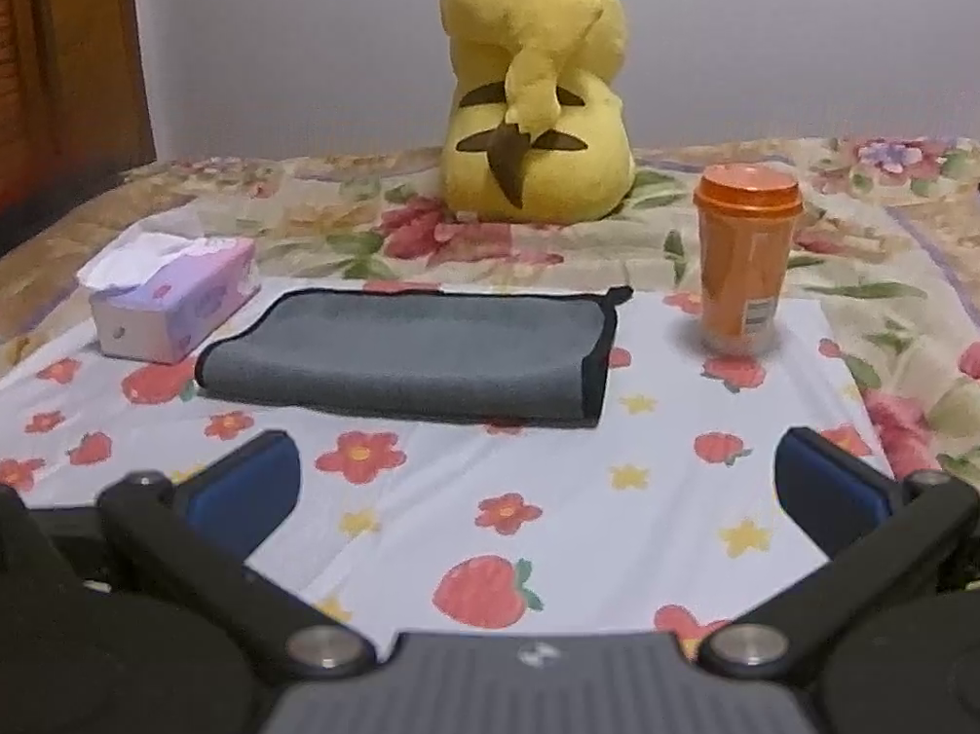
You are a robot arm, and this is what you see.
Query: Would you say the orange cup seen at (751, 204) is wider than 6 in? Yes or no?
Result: no
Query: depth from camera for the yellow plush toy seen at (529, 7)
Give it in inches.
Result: Estimated at 30.0 in.
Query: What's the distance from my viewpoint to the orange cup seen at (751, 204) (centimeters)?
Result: I'd say 48.5 cm.
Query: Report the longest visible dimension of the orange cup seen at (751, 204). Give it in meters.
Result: It's about 0.143 m long.
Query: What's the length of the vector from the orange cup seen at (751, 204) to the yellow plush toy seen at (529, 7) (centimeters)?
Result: 40.3 cm or so.
